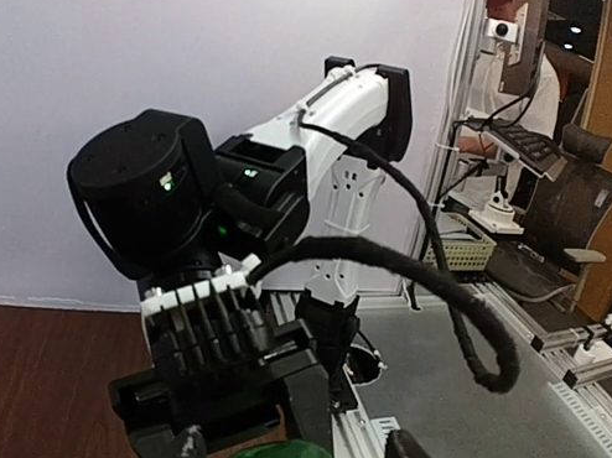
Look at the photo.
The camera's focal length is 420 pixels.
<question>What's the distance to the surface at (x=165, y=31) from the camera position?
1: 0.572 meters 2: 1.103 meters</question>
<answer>1</answer>
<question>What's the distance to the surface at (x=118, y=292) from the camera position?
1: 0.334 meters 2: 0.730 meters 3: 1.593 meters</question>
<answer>2</answer>
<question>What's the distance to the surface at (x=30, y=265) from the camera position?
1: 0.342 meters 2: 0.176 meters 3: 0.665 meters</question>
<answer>3</answer>
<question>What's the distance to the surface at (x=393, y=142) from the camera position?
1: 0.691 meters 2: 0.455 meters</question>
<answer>2</answer>
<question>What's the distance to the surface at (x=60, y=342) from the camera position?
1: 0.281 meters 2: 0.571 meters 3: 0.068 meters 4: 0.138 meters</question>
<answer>2</answer>
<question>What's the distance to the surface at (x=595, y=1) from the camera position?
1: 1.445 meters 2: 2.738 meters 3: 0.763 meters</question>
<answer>2</answer>
